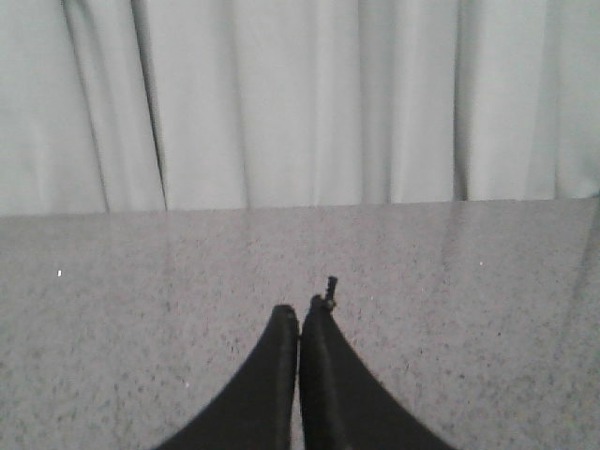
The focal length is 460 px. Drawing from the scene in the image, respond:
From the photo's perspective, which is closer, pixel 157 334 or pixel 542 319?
pixel 157 334

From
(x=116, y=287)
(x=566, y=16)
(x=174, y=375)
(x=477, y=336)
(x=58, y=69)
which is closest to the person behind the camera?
(x=174, y=375)

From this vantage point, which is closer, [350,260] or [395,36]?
[350,260]

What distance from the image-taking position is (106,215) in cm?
58.4

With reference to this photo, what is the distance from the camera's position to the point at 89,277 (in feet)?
1.41

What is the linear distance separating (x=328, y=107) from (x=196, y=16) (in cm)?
18.6

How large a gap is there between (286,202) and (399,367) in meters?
0.36

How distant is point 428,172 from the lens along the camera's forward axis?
2.087 feet

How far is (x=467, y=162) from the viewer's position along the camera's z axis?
659 millimetres

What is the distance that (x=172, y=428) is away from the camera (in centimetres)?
26.0

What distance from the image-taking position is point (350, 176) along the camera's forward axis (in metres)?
0.62

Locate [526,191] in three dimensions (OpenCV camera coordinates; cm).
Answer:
(32.0, -2.1, 66.0)

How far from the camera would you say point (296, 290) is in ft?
1.33

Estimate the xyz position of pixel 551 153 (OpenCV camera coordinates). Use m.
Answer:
(0.353, -0.075, 0.656)

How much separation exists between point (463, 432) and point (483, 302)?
15.5 centimetres

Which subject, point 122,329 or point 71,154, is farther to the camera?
point 71,154

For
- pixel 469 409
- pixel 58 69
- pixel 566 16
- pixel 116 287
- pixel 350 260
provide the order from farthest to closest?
pixel 566 16
pixel 58 69
pixel 350 260
pixel 116 287
pixel 469 409

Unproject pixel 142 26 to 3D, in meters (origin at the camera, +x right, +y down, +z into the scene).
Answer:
(-0.185, -0.211, 0.548)

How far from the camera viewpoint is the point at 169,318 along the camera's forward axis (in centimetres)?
36.4

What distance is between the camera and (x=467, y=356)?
32.1 centimetres

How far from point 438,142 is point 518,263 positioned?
8.67 inches

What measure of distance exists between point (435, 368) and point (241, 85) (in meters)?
0.42

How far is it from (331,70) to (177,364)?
38.8 centimetres
